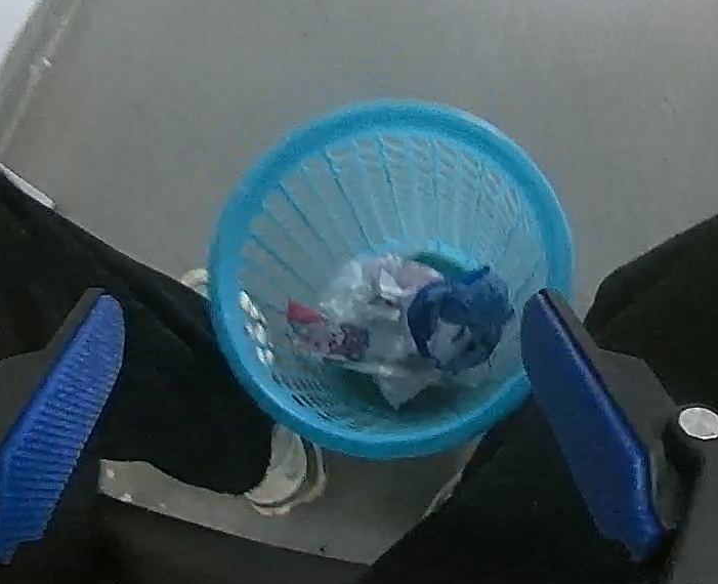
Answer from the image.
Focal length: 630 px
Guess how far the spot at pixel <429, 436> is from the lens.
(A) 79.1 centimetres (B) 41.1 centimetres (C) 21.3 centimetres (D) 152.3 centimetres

B

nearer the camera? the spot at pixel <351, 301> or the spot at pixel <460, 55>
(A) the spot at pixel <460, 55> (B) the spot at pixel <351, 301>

B

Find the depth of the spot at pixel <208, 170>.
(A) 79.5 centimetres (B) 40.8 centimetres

A

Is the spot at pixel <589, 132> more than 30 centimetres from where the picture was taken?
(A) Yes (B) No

A

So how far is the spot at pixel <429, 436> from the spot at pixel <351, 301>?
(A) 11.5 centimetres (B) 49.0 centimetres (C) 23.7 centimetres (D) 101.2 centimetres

C

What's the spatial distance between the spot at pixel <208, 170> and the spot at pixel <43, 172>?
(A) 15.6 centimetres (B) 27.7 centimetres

B

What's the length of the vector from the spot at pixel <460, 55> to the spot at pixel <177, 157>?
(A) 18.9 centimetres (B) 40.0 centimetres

B

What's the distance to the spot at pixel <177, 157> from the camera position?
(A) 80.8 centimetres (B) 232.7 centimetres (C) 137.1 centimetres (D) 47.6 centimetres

A

